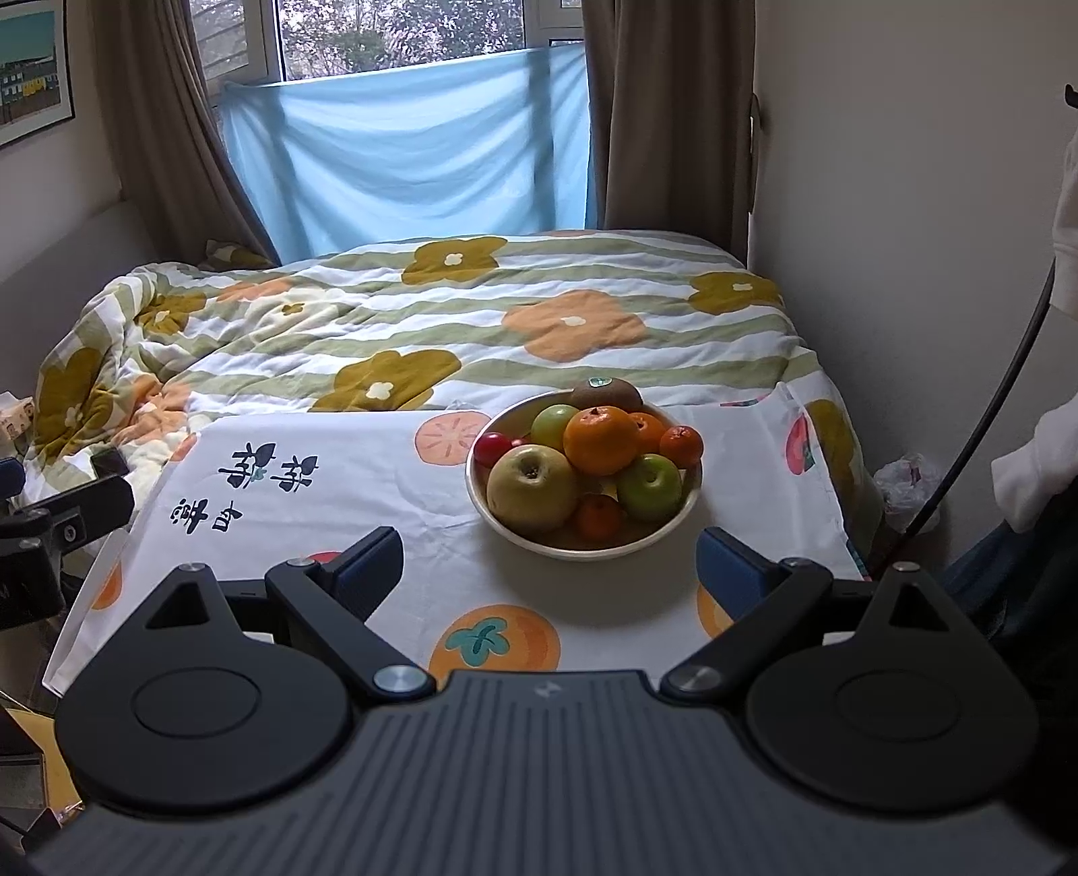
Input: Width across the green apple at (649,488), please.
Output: Approx. 5.0 centimeters
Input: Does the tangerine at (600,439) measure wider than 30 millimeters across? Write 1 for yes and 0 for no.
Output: 1
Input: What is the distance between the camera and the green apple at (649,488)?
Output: Approx. 37.5 centimeters
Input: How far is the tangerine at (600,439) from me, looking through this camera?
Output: Approx. 37.8 centimeters
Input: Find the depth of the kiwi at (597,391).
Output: Approx. 45.1 centimeters
